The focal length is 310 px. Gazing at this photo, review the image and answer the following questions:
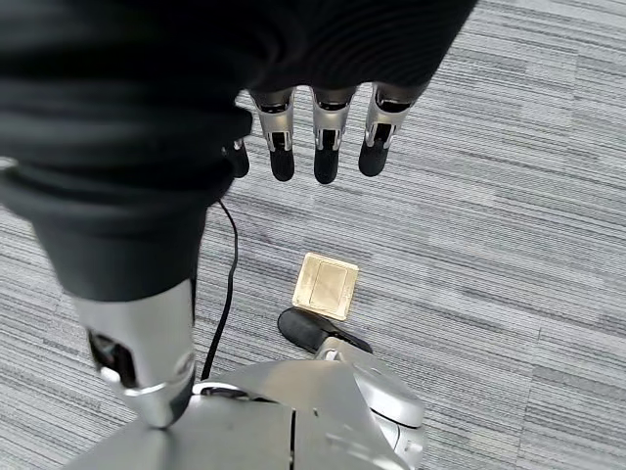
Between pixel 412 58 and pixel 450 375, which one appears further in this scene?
pixel 450 375

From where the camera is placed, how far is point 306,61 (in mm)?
76

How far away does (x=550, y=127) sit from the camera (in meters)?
0.625

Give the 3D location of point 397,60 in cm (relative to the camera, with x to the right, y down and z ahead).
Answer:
(2.8, -5.2, 8.5)

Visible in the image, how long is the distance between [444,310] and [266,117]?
21.56 inches

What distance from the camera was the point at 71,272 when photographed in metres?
0.058

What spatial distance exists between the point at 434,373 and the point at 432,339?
62 mm

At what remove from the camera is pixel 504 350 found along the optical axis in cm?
56.9

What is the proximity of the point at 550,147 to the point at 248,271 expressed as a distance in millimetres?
655

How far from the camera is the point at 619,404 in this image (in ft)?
1.762

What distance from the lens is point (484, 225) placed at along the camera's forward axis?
1.986 ft

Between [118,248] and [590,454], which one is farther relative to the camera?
[590,454]

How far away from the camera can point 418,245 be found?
0.610 meters

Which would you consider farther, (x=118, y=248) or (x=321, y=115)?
(x=321, y=115)

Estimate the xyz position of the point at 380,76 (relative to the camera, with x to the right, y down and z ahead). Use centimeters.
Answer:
(2.5, -5.1, 9.2)

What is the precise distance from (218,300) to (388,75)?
0.586 meters

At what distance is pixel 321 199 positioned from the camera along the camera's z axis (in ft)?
2.071

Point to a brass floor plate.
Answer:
(327, 286)
